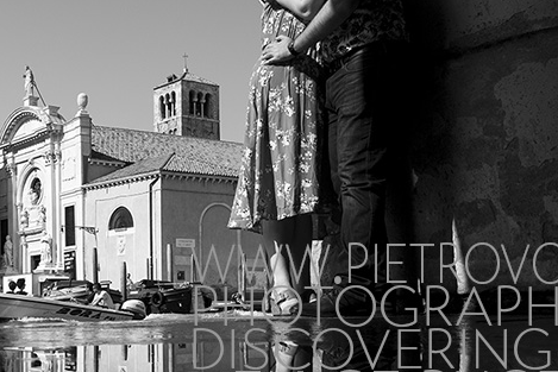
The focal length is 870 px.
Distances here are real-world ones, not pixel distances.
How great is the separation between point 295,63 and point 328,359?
1.58m

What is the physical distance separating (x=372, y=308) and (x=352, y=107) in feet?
2.27

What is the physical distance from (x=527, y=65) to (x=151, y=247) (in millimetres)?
24883

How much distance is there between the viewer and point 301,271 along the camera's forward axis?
3.84 metres

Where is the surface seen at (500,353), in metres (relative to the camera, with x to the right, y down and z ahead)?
(0.48, 0.37, 1.94)

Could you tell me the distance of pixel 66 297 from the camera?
15.1 metres

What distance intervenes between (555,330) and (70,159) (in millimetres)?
30074

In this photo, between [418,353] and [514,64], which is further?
[514,64]

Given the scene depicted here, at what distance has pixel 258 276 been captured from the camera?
784 inches

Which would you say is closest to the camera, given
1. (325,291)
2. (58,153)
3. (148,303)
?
(325,291)

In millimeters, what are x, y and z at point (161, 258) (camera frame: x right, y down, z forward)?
(-3713, 2288, 26968)

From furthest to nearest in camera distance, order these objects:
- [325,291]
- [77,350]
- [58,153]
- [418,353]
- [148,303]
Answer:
[58,153]
[148,303]
[325,291]
[77,350]
[418,353]

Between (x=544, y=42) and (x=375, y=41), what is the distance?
1.77 feet

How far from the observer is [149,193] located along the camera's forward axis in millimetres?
27607

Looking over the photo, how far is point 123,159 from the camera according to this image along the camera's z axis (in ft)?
105

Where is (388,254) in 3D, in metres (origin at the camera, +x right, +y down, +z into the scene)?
(0.39, 0.25, 3.17)

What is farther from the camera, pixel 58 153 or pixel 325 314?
pixel 58 153

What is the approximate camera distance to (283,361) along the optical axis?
2004 millimetres

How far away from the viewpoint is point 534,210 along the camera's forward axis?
115 inches

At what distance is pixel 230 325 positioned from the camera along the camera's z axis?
4119mm

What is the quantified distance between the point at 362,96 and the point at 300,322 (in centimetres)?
86

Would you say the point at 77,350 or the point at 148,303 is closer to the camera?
the point at 77,350

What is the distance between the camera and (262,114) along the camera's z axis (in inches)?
142
